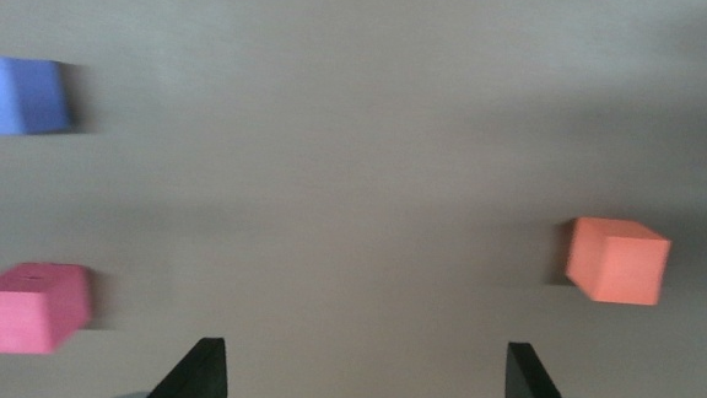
shift to point the gripper at the purple-blue block at (33,108) (cm; positive means right and up):
-28.6, 10.7
left or right from the jaws to the pinkish-red block at (44,296):
left
fingertip approach distance the pinkish-red block at (44,296) (cm):
23.6
